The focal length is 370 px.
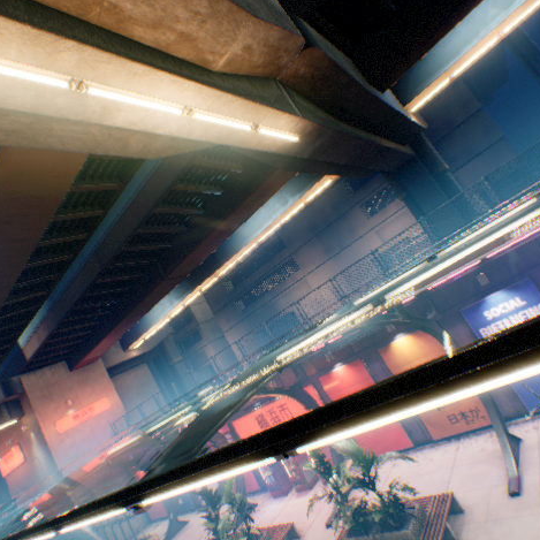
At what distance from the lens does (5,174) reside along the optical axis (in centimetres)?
886

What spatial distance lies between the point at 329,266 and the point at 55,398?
92.1ft

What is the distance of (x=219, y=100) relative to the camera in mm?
8296

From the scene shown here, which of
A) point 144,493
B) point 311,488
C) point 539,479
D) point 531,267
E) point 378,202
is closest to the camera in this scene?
point 144,493

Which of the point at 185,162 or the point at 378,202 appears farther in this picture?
the point at 378,202

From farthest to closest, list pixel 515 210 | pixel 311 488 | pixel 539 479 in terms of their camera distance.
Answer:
1. pixel 311 488
2. pixel 539 479
3. pixel 515 210

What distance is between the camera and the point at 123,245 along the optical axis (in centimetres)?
1916

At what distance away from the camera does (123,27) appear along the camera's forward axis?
6257mm

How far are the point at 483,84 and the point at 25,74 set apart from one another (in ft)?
303

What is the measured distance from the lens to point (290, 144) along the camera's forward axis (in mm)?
12145

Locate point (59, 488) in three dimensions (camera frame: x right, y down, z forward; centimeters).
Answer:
(-537, 556, 949)

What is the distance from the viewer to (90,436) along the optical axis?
30.3 metres

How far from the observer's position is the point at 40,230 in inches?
458

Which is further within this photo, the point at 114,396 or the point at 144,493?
the point at 114,396

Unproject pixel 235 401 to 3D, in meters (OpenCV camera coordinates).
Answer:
(-0.53, 2.00, 5.68)

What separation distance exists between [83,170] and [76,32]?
312 inches

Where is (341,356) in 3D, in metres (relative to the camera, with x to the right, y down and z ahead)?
(3.41, 4.10, 17.68)

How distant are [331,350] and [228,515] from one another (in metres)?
8.02

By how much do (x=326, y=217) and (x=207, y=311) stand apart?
24938mm

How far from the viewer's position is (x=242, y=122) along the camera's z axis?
9485 millimetres

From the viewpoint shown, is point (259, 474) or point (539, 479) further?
point (259, 474)

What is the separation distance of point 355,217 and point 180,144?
29482 millimetres

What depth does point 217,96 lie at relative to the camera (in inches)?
320
